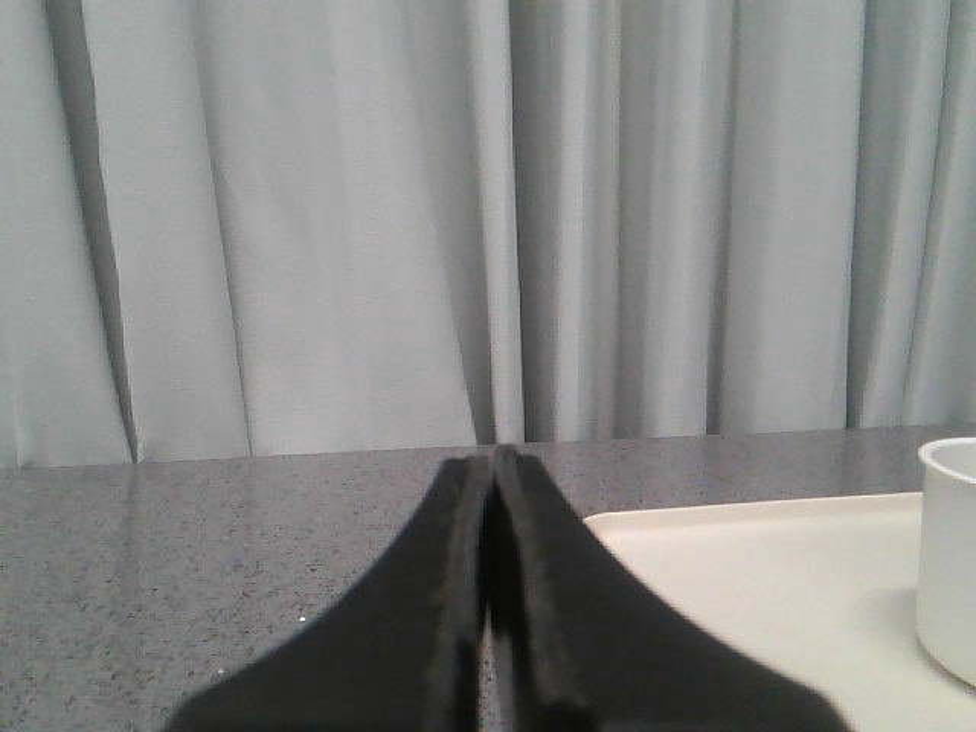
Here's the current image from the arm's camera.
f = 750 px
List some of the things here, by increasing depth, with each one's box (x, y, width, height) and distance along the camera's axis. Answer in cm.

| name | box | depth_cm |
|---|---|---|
| white cup | [917, 438, 59, 248] | 30.0 |
| white tray | [587, 493, 389, 239] | 38.2 |
| gray curtain | [0, 0, 976, 465] | 60.8 |

